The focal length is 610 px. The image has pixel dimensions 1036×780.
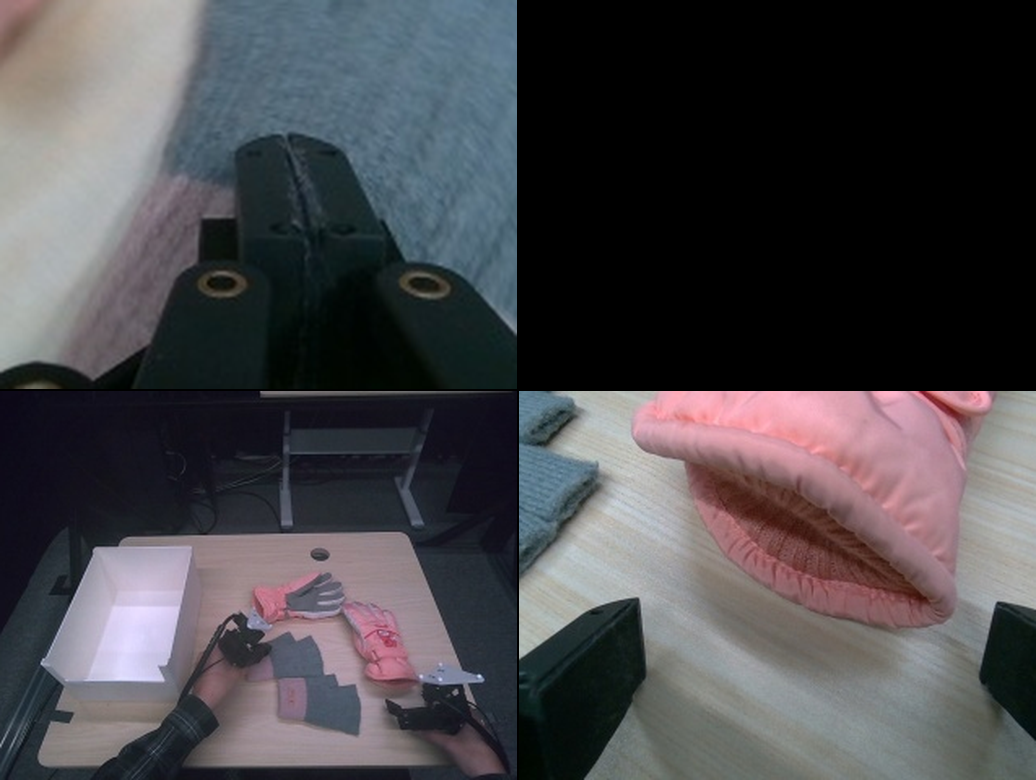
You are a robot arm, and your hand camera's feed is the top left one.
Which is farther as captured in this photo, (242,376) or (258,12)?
(258,12)

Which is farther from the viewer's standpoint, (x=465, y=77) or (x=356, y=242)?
(x=465, y=77)

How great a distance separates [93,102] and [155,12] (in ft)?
0.088

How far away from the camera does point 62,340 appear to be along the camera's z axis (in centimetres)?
11.5

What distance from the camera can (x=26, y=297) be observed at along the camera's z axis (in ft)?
0.397

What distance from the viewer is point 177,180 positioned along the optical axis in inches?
4.68

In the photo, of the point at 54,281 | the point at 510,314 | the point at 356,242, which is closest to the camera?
the point at 356,242

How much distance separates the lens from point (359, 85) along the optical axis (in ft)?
0.405

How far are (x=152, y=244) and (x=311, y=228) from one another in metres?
0.039

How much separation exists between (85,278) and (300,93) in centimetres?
5.7

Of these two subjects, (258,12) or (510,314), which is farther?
(258,12)

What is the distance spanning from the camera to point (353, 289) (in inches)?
3.14

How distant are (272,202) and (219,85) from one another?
4.9 centimetres

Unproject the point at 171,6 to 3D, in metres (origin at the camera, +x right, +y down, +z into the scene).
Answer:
(-0.021, -0.045, 0.142)

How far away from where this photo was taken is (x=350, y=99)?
0.400ft

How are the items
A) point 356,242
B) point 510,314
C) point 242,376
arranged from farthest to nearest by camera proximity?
point 510,314, point 356,242, point 242,376

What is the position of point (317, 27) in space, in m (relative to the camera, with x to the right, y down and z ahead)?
(0.013, -0.037, 0.131)

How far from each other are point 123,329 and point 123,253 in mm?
20

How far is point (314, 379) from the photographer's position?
0.081 m

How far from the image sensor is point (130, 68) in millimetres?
136

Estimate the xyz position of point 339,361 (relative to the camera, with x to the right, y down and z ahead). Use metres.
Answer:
(0.010, 0.022, 0.081)

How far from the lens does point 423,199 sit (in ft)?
0.362

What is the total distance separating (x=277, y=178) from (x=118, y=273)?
0.040 m
